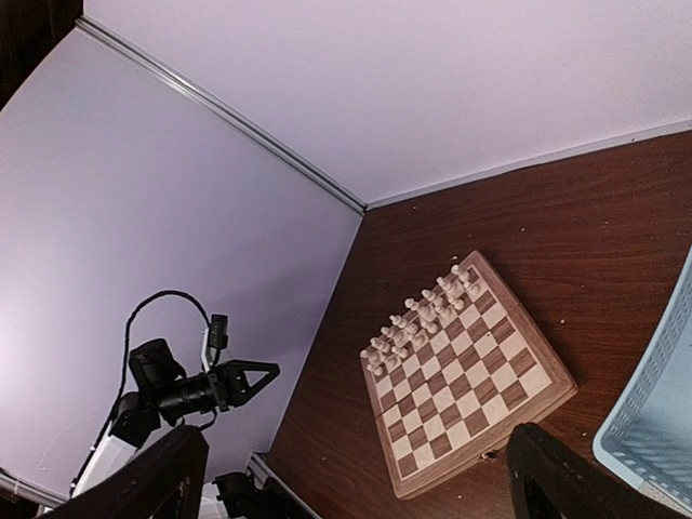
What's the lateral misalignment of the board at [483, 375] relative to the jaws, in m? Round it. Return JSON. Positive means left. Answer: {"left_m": -0.17}
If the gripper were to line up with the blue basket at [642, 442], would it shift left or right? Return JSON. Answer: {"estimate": "right"}
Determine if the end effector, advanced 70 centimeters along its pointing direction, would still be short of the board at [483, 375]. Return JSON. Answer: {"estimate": false}
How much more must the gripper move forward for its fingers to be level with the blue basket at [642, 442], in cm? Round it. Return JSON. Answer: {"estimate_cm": 10}
